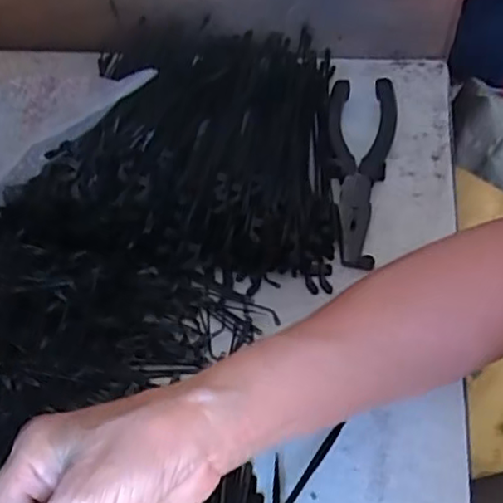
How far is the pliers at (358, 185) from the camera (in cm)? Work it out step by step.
Opposite edges: (349, 82), (349, 268)
Real size parallel to the image plane ≈ 13.8 cm
Apparent size = 268 - 82 = 186 px
Focal length ≈ 640 px
Depth = focal length * real size / apparent size = 640 * 13.8 / 186 = 47.5 cm
